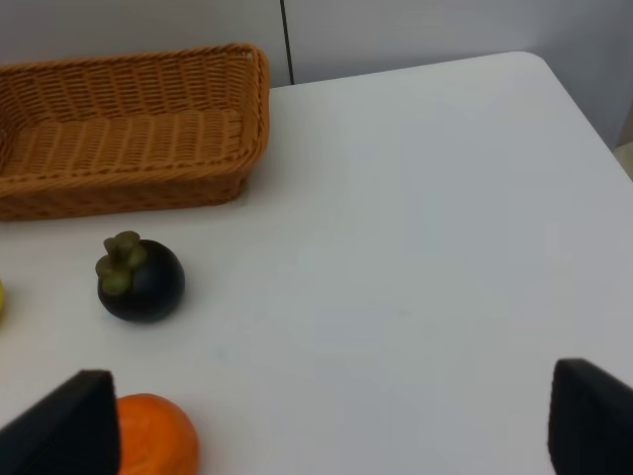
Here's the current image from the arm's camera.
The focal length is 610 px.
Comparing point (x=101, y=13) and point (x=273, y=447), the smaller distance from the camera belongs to point (x=273, y=447).
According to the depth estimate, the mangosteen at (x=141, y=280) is 441 mm from the camera.
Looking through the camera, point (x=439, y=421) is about 401 mm away.
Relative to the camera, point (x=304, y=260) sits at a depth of 509 mm.
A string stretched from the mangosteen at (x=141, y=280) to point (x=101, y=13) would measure 363 mm.
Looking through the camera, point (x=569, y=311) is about 453 mm away.
